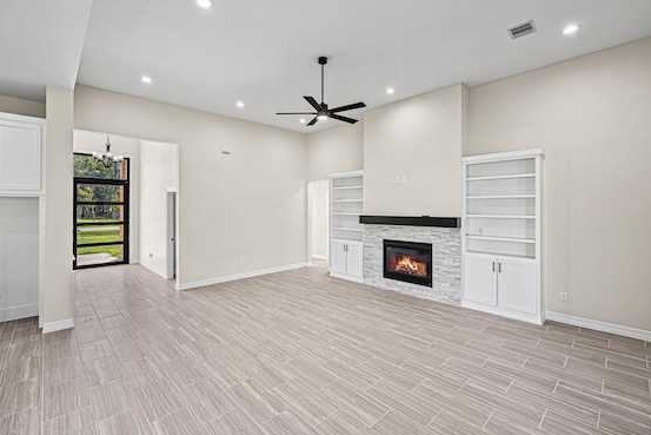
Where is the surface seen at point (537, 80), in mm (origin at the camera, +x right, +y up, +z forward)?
(3045, 1978, 4276)

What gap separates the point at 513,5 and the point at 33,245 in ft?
21.9

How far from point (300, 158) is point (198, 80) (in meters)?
3.61

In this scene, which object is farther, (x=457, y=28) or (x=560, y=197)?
(x=560, y=197)

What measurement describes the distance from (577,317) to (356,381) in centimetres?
333

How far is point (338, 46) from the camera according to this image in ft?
11.5

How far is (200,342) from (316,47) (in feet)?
12.4

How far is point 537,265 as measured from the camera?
412 cm

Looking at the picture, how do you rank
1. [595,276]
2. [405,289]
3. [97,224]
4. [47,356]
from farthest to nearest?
[97,224], [405,289], [595,276], [47,356]

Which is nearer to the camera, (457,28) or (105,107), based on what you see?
(457,28)

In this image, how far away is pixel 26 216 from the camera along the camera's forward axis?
13.6 feet

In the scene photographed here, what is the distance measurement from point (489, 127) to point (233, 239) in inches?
207

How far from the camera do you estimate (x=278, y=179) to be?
726 cm

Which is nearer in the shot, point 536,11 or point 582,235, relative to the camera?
point 536,11

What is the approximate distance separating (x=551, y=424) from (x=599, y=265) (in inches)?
103

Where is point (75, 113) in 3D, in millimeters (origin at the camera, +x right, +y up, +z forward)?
(-3813, 1587, 4382)

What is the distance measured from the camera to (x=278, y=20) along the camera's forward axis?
2971mm

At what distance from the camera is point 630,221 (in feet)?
12.1

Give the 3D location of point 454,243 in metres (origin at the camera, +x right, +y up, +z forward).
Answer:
(2.06, -0.40, 4.83)

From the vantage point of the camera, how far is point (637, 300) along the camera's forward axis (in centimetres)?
369

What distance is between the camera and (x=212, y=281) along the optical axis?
6082 millimetres

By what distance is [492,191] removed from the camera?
4.72 meters

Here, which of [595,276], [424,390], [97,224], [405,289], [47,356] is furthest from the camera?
[97,224]
